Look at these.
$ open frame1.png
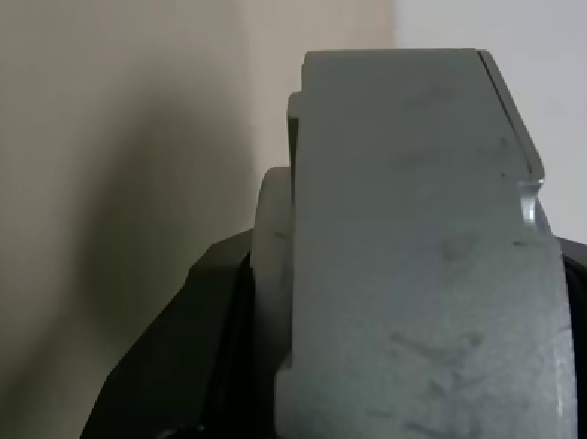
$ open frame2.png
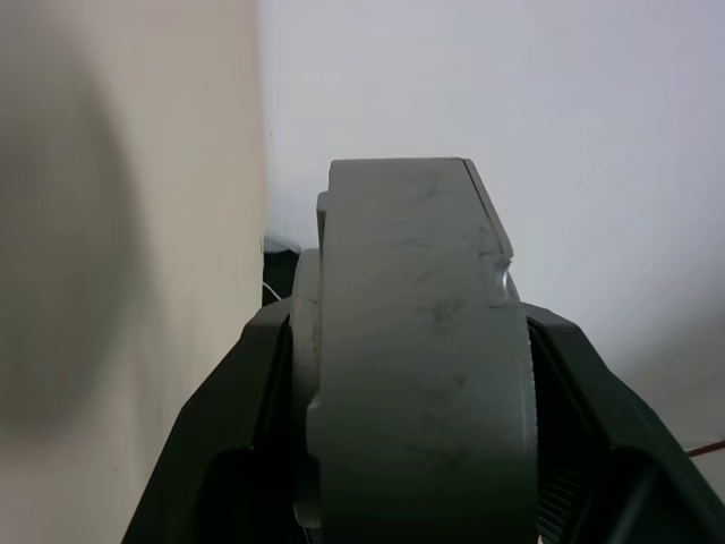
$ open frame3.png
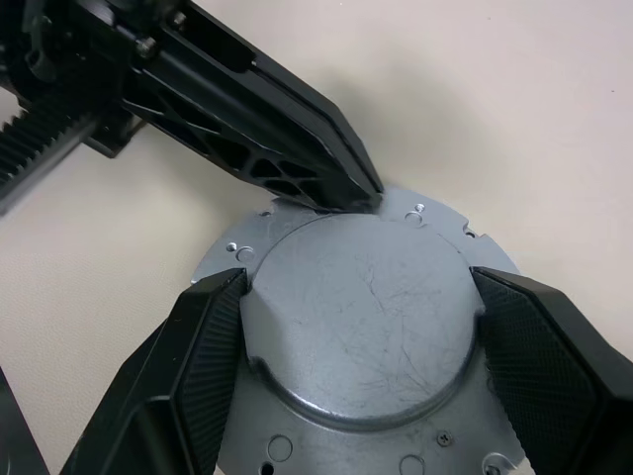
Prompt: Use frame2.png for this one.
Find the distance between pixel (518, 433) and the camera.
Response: about 0.060 m

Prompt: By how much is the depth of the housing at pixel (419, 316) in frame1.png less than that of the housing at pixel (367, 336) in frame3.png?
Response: 0.027 m

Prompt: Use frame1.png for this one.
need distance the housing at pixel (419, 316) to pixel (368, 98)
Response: about 0.031 m

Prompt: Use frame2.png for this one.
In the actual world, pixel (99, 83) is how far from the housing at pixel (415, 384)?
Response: about 0.130 m

